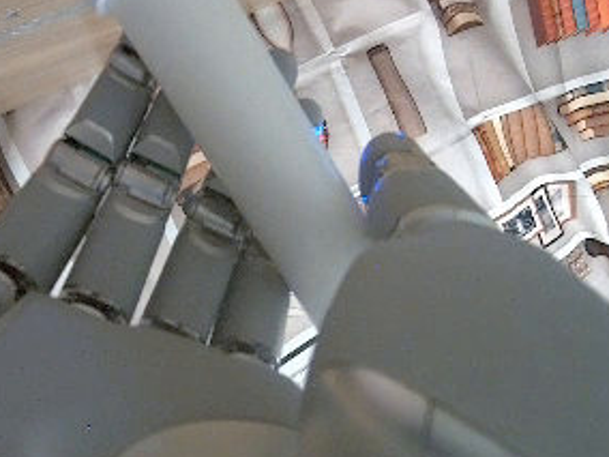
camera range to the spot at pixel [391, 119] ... 86.3 cm
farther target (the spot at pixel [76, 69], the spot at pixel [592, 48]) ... The spot at pixel [592, 48]
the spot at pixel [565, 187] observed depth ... 106.0 cm
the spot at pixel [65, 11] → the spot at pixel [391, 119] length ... 60.9 cm
